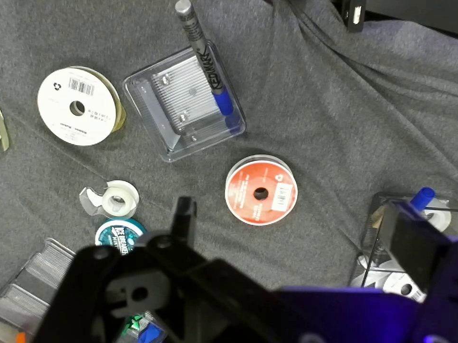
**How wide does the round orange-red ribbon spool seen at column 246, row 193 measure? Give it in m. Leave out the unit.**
0.103

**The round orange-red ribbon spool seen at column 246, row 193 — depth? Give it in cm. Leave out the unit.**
49.8

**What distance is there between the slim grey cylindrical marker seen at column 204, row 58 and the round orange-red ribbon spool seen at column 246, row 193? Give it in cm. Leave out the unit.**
22.0

